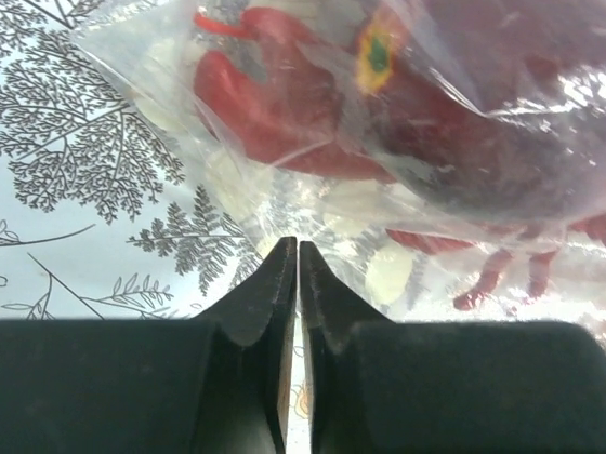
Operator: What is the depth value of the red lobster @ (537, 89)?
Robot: 0.100 m, roughly.
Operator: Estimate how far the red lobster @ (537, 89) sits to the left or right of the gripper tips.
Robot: 0.058 m to the right to line up with the red lobster @ (537, 89).
